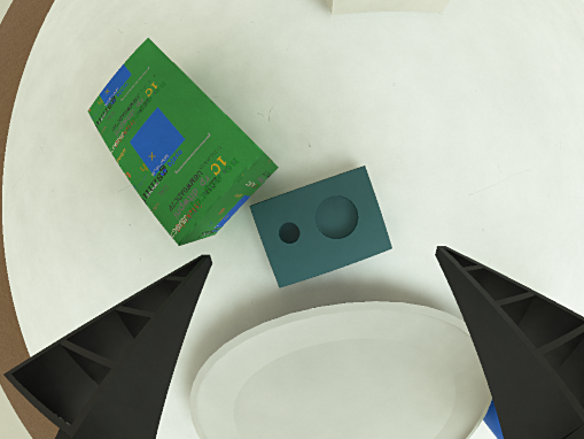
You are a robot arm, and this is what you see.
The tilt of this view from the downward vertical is 6°.
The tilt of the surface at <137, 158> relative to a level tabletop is 0°.
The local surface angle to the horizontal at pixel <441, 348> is 16°.
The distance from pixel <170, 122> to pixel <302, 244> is 8.2cm.
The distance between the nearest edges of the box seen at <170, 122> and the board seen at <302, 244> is 0.4cm.
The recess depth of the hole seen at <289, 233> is 0.8cm.
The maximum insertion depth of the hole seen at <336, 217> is 0.4cm.
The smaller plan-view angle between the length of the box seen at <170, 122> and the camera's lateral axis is 45°.
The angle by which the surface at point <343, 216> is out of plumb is 90°.
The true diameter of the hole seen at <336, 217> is 2.1cm.
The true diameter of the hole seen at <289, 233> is 1.0cm.
